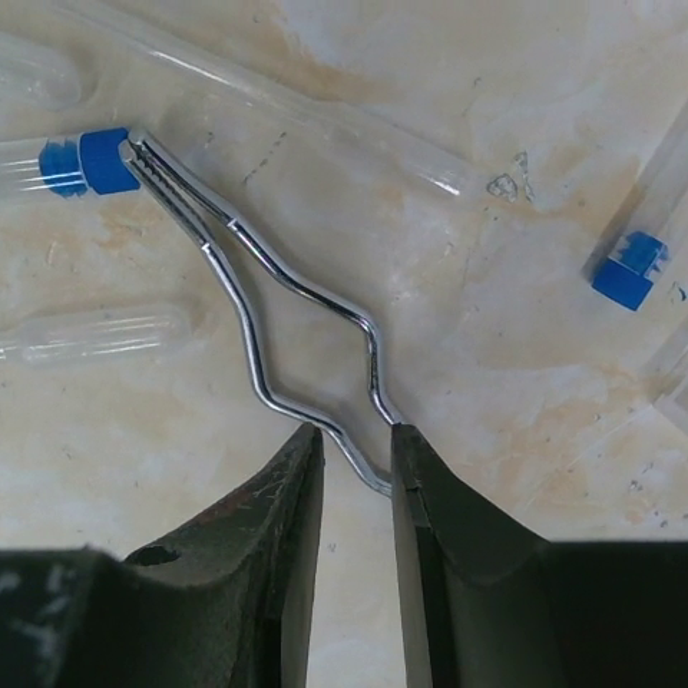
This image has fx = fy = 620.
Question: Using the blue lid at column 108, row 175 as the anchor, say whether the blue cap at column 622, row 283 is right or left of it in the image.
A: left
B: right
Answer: B

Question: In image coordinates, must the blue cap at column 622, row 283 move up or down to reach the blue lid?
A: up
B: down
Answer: A

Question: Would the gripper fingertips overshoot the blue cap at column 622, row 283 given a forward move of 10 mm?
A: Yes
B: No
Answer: B

